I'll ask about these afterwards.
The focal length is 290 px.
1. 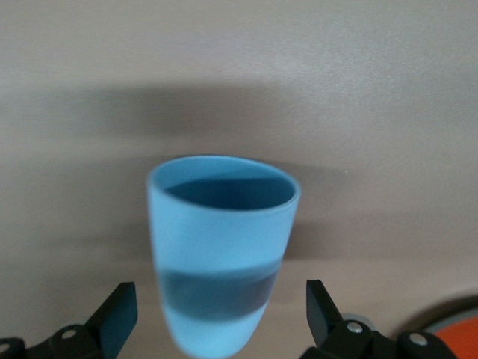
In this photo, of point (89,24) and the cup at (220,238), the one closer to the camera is the cup at (220,238).
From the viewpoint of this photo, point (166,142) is 0.182 m away.
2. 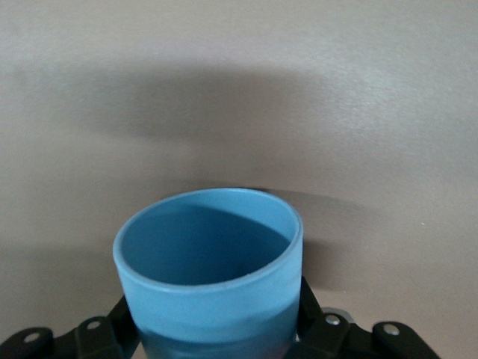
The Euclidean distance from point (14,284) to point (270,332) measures 0.174 m.
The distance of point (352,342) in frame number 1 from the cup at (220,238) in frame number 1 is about 0.065 m.
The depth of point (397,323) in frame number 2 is 0.102 m.
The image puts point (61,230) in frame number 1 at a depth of 0.202 m.
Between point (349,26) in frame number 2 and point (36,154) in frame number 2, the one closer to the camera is point (349,26) in frame number 2.
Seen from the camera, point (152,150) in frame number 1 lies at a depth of 0.184 m.
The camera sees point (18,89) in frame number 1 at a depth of 0.175 m.
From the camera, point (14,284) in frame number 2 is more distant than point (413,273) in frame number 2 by 0.031 m.
